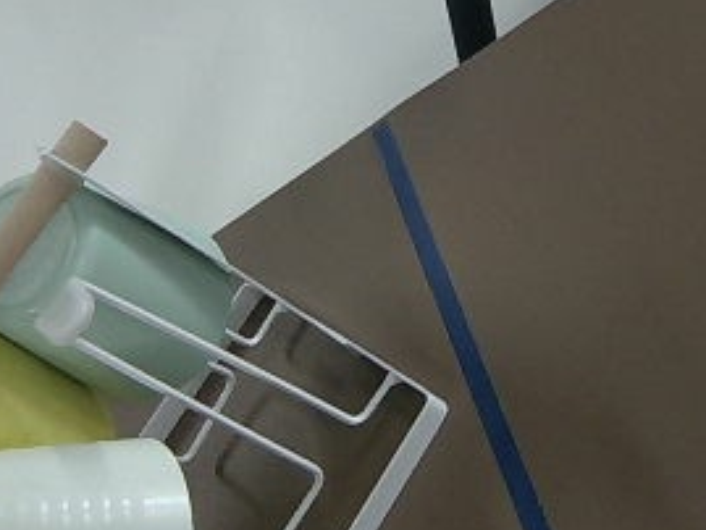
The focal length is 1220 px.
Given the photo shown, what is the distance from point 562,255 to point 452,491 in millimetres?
103

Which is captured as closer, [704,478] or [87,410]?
[704,478]

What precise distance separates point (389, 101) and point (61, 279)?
35.4 cm

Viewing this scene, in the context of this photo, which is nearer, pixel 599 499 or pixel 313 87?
pixel 599 499

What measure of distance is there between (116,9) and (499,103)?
0.491m

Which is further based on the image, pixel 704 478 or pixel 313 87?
pixel 313 87

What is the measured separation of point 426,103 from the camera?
572 mm

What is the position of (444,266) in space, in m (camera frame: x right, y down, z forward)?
(0.040, 0.001, 0.524)

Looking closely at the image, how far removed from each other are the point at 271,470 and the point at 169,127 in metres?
0.377

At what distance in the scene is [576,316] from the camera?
47.6cm

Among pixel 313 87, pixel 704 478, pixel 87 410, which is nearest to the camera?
pixel 704 478

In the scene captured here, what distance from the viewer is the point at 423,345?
1.683 ft

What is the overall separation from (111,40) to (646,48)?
0.528 m

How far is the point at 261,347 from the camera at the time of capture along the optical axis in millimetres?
560

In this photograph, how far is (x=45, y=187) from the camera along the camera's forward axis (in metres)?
0.407

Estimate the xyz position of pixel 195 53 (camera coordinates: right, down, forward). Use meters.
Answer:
(-0.111, -0.149, 0.867)

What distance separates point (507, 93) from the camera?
21.49 inches

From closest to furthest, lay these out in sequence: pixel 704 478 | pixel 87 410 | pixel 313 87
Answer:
1. pixel 704 478
2. pixel 87 410
3. pixel 313 87

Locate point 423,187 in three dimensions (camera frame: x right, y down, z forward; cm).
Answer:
(3.2, -3.5, 55.1)

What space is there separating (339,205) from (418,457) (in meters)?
0.139

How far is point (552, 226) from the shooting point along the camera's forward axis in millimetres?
501

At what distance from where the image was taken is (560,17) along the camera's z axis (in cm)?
54.7

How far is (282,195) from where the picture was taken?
1.969ft
